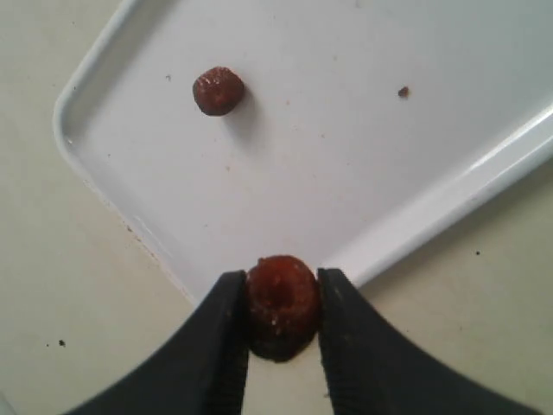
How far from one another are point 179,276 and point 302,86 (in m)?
0.139

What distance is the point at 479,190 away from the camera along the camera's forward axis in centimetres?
19.2

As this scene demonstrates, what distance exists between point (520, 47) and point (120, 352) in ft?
0.985

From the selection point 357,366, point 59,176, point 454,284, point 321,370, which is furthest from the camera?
point 59,176

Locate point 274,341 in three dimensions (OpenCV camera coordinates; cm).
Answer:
(0.0, 3.7, 10.3)

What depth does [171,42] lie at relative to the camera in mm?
229

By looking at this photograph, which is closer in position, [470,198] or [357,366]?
[357,366]

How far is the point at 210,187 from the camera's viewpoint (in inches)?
9.62

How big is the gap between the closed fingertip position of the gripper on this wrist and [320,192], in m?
0.110

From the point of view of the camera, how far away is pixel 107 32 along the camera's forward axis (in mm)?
232

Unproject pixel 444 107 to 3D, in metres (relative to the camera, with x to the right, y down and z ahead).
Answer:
(0.076, -0.036, 0.193)

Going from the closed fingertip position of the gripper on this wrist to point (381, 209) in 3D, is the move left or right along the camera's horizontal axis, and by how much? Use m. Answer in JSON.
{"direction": "right", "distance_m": 0.052}

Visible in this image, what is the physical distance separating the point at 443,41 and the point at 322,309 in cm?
13.8

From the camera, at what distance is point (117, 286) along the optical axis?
28.8cm

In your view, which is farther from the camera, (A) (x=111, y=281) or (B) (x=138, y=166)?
(A) (x=111, y=281)

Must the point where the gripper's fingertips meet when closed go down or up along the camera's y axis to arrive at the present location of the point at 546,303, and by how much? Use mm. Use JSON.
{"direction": "down", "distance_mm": 22}

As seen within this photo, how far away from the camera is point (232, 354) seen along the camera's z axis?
94 mm

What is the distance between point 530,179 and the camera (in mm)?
189

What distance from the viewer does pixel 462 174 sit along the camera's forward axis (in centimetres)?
19.7

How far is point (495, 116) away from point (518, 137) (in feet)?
0.043

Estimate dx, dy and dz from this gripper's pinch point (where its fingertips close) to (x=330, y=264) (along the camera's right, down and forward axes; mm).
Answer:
(29, 10, 112)

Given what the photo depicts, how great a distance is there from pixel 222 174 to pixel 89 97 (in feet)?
0.306

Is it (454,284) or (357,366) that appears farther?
(454,284)

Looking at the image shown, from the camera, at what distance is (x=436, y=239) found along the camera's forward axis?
209 millimetres

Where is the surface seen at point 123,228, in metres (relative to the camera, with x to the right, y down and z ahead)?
(-0.097, 0.026, 0.274)

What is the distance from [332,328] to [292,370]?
0.585ft

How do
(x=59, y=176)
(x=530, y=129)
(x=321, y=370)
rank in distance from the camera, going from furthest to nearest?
(x=59, y=176), (x=321, y=370), (x=530, y=129)
